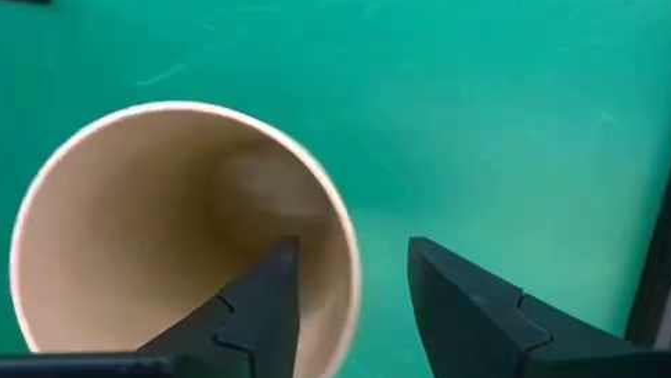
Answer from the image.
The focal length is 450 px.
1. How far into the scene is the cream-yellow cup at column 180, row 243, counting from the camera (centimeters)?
17.3 centimeters
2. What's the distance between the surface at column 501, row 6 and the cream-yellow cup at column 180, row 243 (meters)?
0.184 meters
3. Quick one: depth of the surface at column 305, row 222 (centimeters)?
22.0 centimeters
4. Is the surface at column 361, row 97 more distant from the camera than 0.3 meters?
no
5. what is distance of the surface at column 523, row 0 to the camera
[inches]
8.6 inches
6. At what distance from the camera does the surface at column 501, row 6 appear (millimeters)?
219 millimeters
